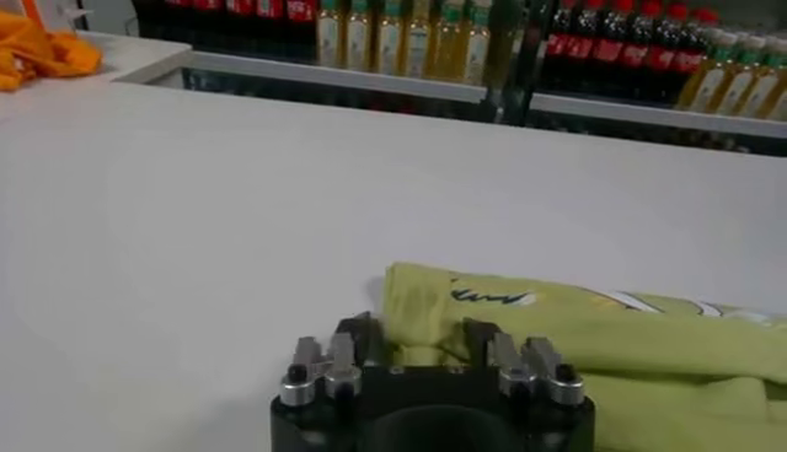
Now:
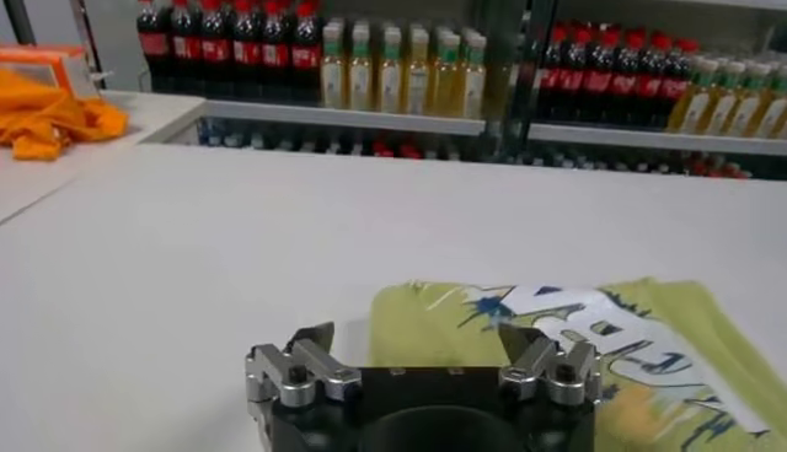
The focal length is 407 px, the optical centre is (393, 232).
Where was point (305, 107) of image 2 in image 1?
[299, 64]
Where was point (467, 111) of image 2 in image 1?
[469, 76]
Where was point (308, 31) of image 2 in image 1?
out of view
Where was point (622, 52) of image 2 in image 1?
[636, 20]
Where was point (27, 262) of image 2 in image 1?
out of view
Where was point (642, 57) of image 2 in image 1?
[657, 26]
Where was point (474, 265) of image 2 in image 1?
[451, 218]
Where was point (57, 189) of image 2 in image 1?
[10, 120]
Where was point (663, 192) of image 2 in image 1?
[664, 161]
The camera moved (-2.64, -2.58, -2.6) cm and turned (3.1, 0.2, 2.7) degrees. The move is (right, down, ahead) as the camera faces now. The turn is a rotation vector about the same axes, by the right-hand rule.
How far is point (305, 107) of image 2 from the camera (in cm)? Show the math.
Same point in image 1: (299, 64)
Lens distortion: small
Corrected for the turn = (299, 64) rotated by (-3.1, -0.2, -2.7) degrees = (292, 94)
Parallax in x = 292 - 305 = -13 px
Pixels from centre = 292 - 393 = -101 px
Depth = (focal length · move right - pixels from centre · move ahead) / parallax = (407 · (-2.64) - (-101) · (-2.6)) / (-13) = (-1074.48 - 262.6) / (-13) = -1337.08 / (-13) = 102.9 cm
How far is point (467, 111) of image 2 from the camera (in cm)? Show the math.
Same point in image 1: (469, 76)
Lens distortion: small
Corrected for the turn = (469, 76) rotated by (-3.1, -0.2, -2.7) degrees = (459, 98)
Parallax in y = 98 - 111 = -13 px
Pixels from centre = 98 - 232 = -134 px
Depth = (focal length · move down - pixels from centre · move ahead) / parallax = (407 · (-2.58) - (-134) · (-2.6)) / (-13) = (-1050.06 - 348.4) / (-13) = -1398.46 / (-13) = 107.6 cm
